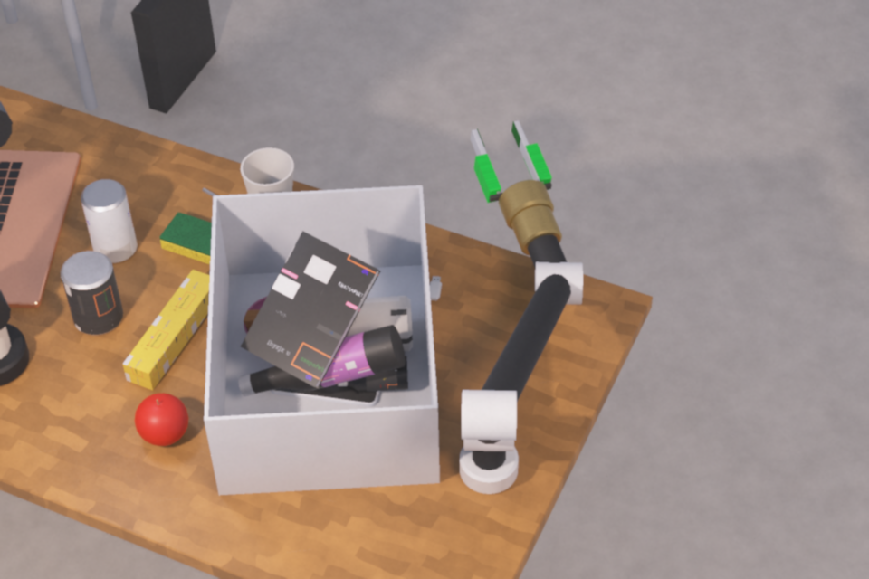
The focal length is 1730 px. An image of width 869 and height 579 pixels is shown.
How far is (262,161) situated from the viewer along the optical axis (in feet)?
8.709

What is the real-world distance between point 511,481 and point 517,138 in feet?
1.826

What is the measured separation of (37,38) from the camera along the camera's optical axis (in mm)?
4079

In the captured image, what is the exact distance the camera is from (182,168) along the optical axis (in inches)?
108.56

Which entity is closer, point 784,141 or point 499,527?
point 499,527

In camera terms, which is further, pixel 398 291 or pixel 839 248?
pixel 839 248

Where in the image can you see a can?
(109, 220)

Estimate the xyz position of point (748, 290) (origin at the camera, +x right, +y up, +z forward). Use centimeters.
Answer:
(64.0, -0.3, 353.0)

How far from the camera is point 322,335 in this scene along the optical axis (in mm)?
2357

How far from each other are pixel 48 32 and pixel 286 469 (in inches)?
82.67

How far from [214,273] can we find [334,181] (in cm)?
138.6

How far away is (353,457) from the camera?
90.48 inches

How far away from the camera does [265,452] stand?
7.480 feet

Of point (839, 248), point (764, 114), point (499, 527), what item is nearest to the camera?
point (499, 527)

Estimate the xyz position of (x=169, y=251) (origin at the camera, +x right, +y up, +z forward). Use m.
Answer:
(-0.404, 0.059, 2.642)

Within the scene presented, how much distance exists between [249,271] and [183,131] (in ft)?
4.381

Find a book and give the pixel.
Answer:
(310, 308)

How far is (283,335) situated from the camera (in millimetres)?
2371

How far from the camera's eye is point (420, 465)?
2321 millimetres
